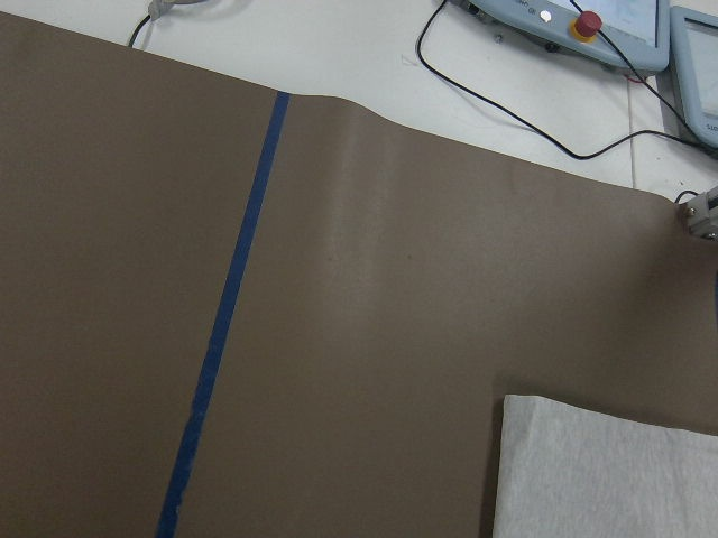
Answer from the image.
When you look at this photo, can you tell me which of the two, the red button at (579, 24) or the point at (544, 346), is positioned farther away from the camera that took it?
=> red button at (579, 24)
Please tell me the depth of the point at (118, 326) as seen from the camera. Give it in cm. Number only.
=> 32.8
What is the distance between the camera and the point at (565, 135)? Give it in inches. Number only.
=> 24.1
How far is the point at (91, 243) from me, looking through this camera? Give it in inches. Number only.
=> 13.5
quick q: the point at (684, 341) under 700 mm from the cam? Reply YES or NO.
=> YES
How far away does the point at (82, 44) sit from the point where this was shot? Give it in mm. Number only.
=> 391
